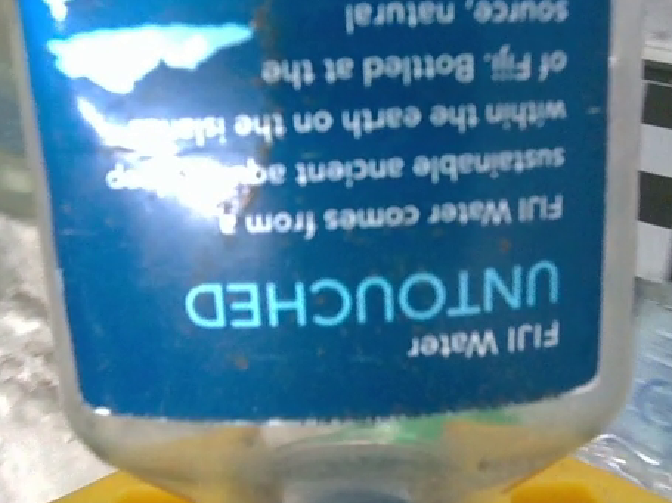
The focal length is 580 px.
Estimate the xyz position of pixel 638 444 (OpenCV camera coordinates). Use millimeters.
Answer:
(162, 104, 306)

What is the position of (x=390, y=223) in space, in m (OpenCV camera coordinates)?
(0.005, -0.002, 0.049)

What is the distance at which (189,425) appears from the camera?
0.169ft

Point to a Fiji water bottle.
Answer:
(315,136)

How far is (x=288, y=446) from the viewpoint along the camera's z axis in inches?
2.05

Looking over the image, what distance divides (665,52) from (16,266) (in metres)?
0.595

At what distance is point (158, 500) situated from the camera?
7.2 cm

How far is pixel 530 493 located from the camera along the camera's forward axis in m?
0.071

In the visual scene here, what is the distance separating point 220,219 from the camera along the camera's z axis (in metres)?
0.049

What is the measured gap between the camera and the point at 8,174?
1.395 feet

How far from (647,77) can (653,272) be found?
0.160 meters

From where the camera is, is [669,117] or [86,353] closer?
[86,353]

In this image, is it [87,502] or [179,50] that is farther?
[87,502]

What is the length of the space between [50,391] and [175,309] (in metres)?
0.449

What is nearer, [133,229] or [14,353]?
[133,229]

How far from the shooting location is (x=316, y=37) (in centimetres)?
4.7

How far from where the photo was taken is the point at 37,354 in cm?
45.4

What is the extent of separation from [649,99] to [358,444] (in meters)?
0.445
